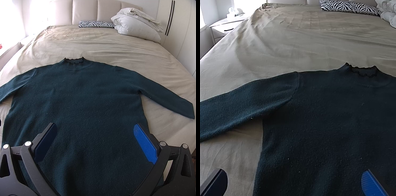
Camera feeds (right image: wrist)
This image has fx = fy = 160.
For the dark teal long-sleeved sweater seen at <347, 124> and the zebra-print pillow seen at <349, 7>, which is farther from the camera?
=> The zebra-print pillow.
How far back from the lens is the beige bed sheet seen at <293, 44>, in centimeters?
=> I'd say 62.9 centimeters.
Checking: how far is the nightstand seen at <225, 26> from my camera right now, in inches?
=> Roughly 65.2 inches from the viewpoint.
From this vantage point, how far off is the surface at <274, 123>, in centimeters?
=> Close to 30.7 centimeters.
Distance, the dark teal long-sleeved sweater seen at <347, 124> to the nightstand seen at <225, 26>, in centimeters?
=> approx 187.4 centimeters
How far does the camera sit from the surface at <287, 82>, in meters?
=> About 0.410 meters from the camera.
